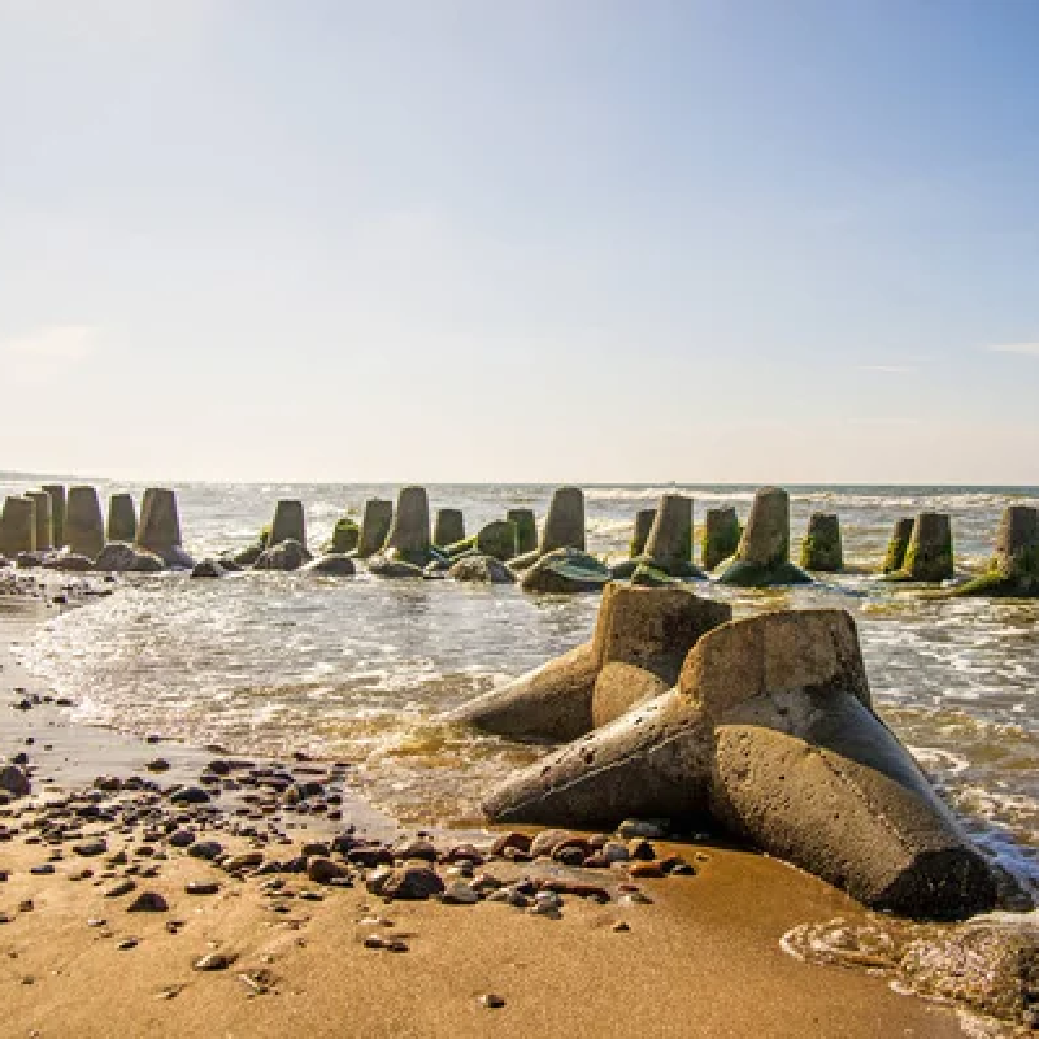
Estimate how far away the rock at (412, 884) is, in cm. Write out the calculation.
Endpoints: (380, 887), (444, 887)
Physical size ≈ 24.8 cm
Size in the image = 444 - 380 = 64 px
Focal length ≈ 1160 px
Distance = focal length * physical size / size in the image = 1160 * 24.8 / 64 = 449.5 cm
